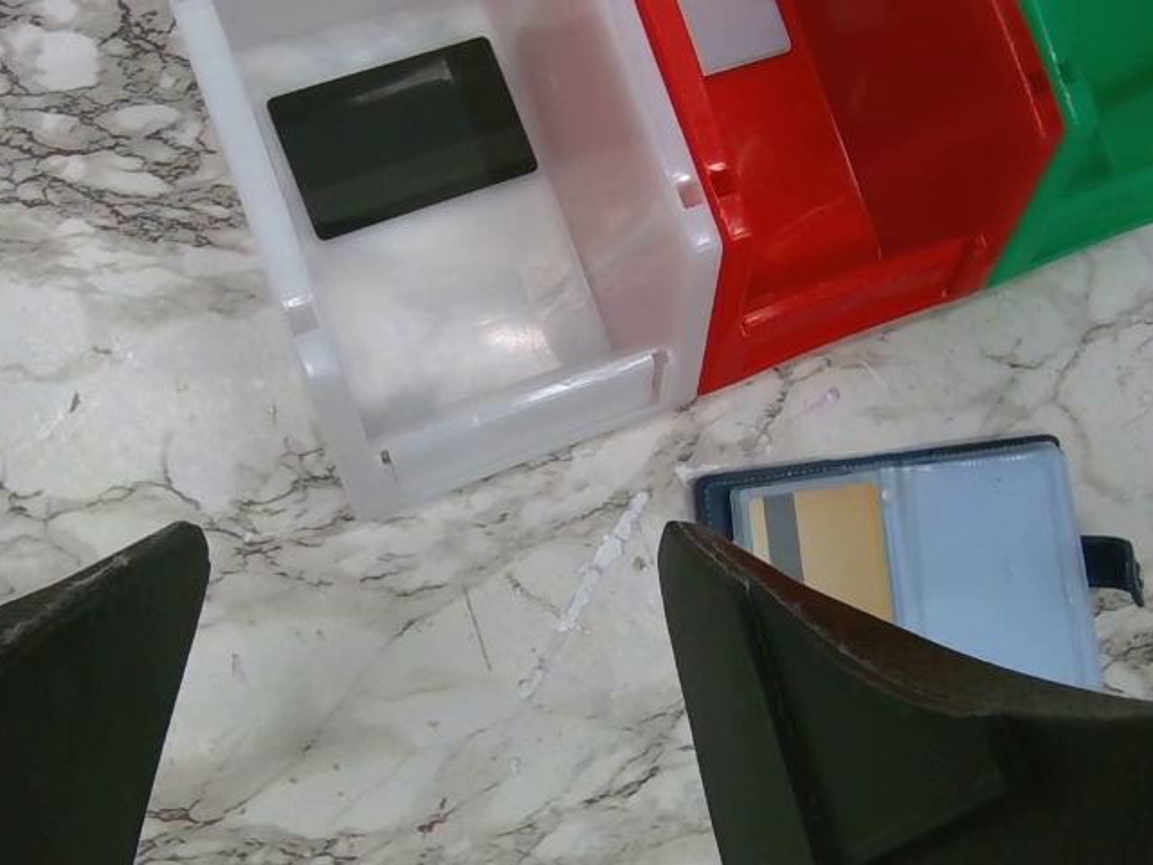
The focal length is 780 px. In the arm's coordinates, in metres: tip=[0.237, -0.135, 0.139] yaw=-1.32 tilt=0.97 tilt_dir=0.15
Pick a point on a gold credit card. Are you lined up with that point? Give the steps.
Gold credit card: pixel (818, 527)
Where the gripper would land if lowered straight down: (392, 529)
Error right in the image: about 0.157 m
Error up in the image: about 0.000 m
Image right, in the arm's axes = (cos(yaw), sin(yaw)) = (cos(-1.32), sin(-1.32)) = (0.248, -0.969)
Image up, in the arm's axes = (-sin(yaw), cos(yaw)) = (0.969, 0.248)
Move = error right * image right + error up * image up = 0.157 * (0.248, -0.969) + 0.000 * (0.969, 0.248) = (0.039, -0.152) m
Target = tip + move = (0.237, -0.135) + (0.039, -0.152) = (0.276, -0.287) m
Length of the move = sqrt(0.039^2 + (-0.152)^2) = 0.157 m
Lined up (within 0.02 m)? 0.157 >= 0.02, so no
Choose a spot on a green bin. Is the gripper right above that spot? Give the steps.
Green bin: pixel (1137, 53)
Where the gripper would land if lowered straight down: (392, 529)
Error right in the image: about 0.281 m
Error up in the image: about 0.181 m
Image right, in the arm's axes = (cos(yaw), sin(yaw)) = (cos(-1.32), sin(-1.32)) = (0.248, -0.969)
Image up, in the arm's axes = (-sin(yaw), cos(yaw)) = (0.969, 0.248)
Move = error right * image right + error up * image up = 0.281 * (0.248, -0.969) + 0.181 * (0.969, 0.248) = (0.245, -0.227) m
Target = tip + move = (0.237, -0.135) + (0.245, -0.227) = (0.482, -0.362) m
Length of the move = sqrt(0.245^2 + (-0.227)^2) = 0.334 m
Lined up (within 0.02 m)? 0.334 >= 0.02, so no
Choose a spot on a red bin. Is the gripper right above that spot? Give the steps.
Red bin: pixel (878, 136)
Where the gripper would land if lowered straight down: (392, 529)
Error right in the image: about 0.178 m
Error up in the image: about 0.146 m
Image right, in the arm's axes = (cos(yaw), sin(yaw)) = (cos(-1.32), sin(-1.32)) = (0.248, -0.969)
Image up, in the arm's axes = (-sin(yaw), cos(yaw)) = (0.969, 0.248)
Move = error right * image right + error up * image up = 0.178 * (0.248, -0.969) + 0.146 * (0.969, 0.248) = (0.186, -0.136) m
Target = tip + move = (0.237, -0.135) + (0.186, -0.136) = (0.423, -0.271) m
Length of the move = sqrt(0.186^2 + (-0.136)^2) = 0.230 m
Lined up (within 0.02 m)? 0.230 >= 0.02, so no
